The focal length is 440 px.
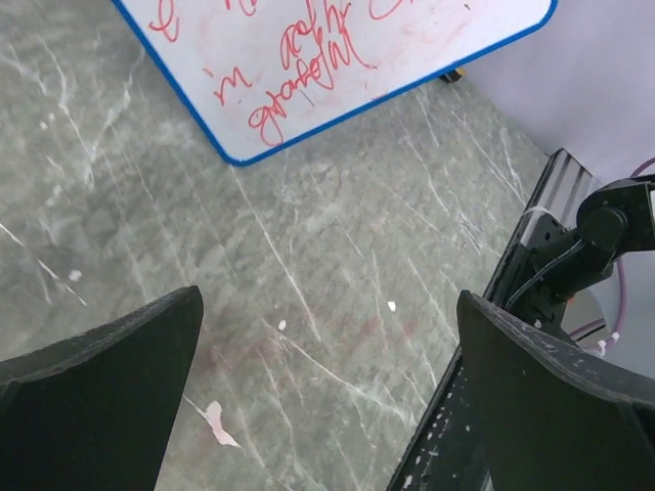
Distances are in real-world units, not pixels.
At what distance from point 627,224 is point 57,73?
506 millimetres

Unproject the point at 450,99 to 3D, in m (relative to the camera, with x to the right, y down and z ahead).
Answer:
(0.172, -0.203, 0.609)

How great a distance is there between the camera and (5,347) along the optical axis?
0.844 ft

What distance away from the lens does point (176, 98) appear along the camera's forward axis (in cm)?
39.6

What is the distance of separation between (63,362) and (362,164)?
404 millimetres

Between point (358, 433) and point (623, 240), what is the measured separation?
0.993 feet

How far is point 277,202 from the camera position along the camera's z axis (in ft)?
1.28

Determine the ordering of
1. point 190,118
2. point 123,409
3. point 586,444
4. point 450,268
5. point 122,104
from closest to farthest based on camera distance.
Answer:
1. point 586,444
2. point 123,409
3. point 122,104
4. point 190,118
5. point 450,268

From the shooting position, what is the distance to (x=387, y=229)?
43.4 centimetres

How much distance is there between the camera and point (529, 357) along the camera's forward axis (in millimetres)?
89

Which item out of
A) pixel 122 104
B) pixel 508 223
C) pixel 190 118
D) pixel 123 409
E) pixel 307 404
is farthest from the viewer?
pixel 508 223

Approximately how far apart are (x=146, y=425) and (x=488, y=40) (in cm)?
35.8

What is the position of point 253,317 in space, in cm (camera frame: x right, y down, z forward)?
(-5.5, 5.3, 33.0)

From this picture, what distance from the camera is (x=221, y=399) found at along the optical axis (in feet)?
0.96

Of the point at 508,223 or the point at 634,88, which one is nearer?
the point at 508,223

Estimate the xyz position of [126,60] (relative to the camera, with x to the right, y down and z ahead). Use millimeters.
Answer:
(-175, -161, 392)

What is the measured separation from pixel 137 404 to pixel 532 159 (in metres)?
0.65

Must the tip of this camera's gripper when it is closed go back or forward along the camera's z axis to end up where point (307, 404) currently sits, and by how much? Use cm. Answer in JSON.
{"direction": "forward", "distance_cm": 16.7}

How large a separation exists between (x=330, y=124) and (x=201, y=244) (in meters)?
0.14

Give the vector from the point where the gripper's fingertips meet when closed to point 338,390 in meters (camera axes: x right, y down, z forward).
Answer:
(0.008, 0.091, 0.182)

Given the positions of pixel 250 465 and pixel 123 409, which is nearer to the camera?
pixel 123 409

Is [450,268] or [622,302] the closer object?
[450,268]

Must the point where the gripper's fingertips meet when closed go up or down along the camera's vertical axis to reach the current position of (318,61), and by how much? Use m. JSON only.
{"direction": "up", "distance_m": 0.160}

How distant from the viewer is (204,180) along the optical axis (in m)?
0.37

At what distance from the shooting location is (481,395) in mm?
119

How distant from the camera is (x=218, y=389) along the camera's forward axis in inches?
11.64

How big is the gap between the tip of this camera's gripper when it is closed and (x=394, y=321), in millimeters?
248
